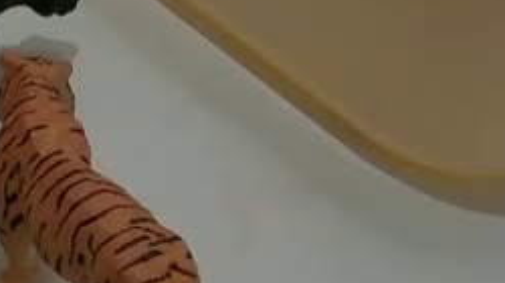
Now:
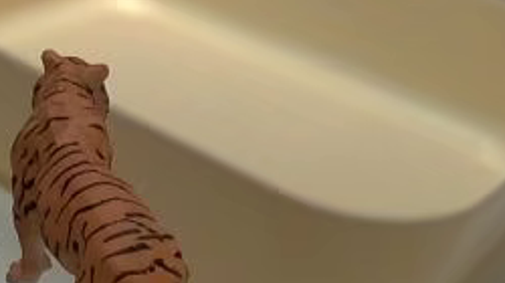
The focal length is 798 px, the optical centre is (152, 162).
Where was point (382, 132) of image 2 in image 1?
out of view
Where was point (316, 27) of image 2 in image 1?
out of view
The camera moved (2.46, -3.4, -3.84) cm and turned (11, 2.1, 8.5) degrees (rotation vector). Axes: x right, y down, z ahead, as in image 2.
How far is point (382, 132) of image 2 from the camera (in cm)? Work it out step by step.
In image 1: out of view, so can't triangulate
Depth ≈ 47.0 cm
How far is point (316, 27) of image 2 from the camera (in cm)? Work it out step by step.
In image 1: out of view, so can't triangulate
Depth ≈ 51.3 cm
